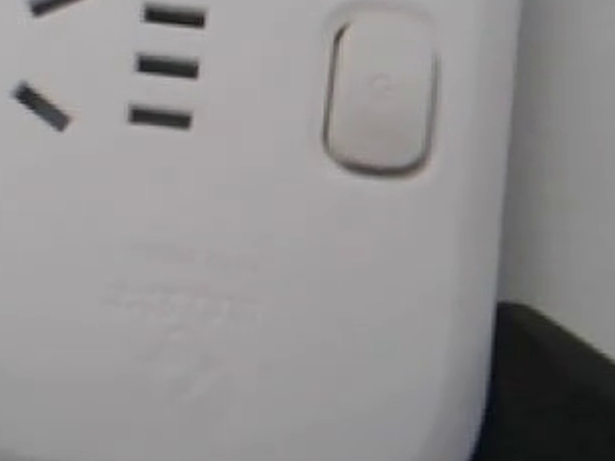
Compute the depth of the surface at <310, 366> in camera coordinates.
Answer:
11 cm
How far away does the surface at <518, 152> sit from the point where this was shot?
Answer:
15 cm
the surface at <48, 52> further than 7 cm from cam
Answer:
yes
What is the depth value of the surface at <380, 36>?
Answer:
11 cm
From the camera, how far is the surface at <174, 364>?
Answer:
11 cm
camera to the surface at <262, 12> distance pls
Answer:
11 cm
Checking: how far is the surface at <522, 358> from my camera right now?
Answer:
11 cm
So how far is the surface at <518, 152> from the surface at <522, 358>?
Answer:
5 cm
